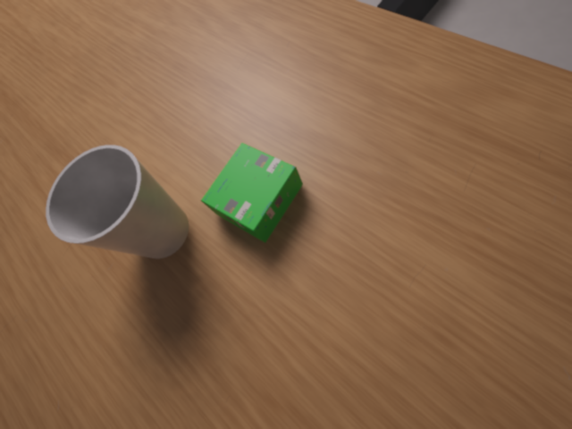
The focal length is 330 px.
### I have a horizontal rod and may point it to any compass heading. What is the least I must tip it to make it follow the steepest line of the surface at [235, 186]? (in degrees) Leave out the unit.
0

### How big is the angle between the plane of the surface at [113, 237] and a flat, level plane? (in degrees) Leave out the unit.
83

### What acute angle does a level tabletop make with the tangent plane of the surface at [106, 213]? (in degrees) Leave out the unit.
82

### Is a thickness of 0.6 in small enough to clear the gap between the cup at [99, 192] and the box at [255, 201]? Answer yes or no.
yes

